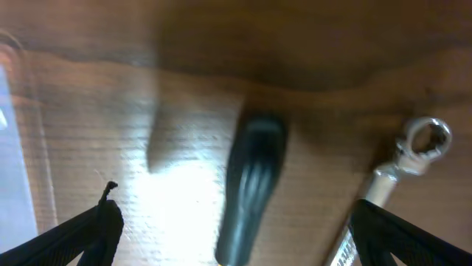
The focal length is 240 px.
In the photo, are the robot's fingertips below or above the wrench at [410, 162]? below
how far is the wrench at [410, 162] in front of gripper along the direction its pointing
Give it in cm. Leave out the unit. 2.0
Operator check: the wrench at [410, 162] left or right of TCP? right
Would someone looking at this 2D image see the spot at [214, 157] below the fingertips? no
